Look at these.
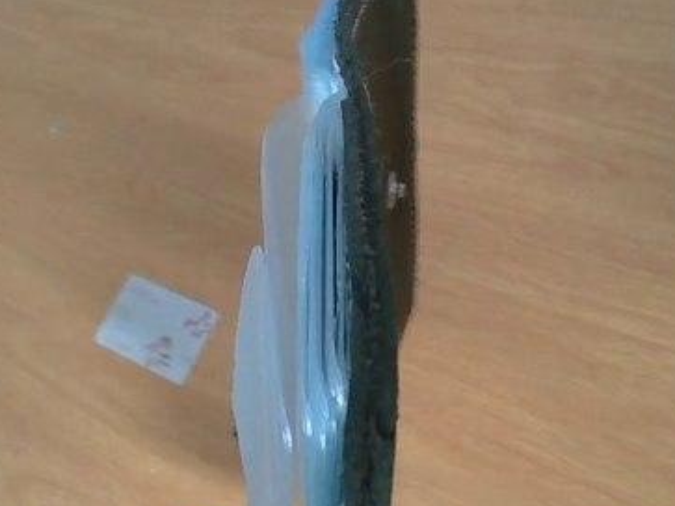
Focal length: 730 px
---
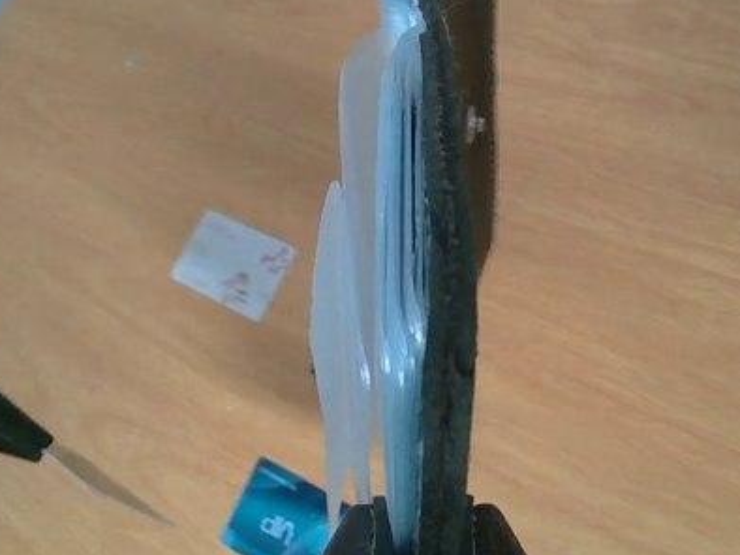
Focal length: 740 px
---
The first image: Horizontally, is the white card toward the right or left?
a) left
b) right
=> a)
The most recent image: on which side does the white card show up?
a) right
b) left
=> b)
